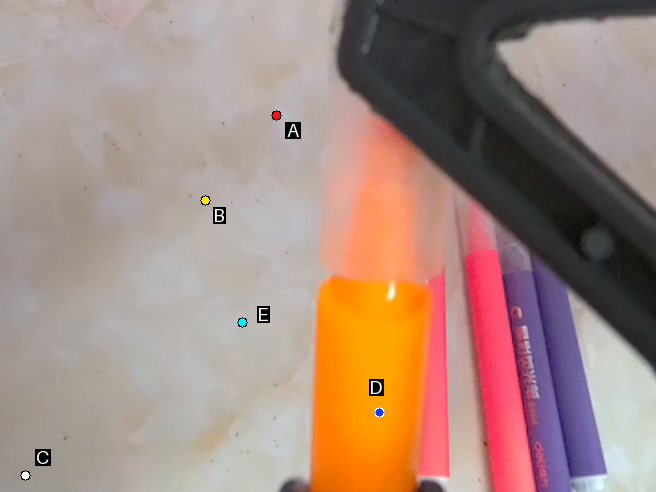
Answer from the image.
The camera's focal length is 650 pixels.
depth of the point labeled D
0.080 m
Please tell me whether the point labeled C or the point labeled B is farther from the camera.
the point labeled B
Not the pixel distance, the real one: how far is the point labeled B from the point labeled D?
0.190 m
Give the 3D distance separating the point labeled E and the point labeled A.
0.086 m
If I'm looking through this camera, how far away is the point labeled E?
0.251 m
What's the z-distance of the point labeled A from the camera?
0.281 m
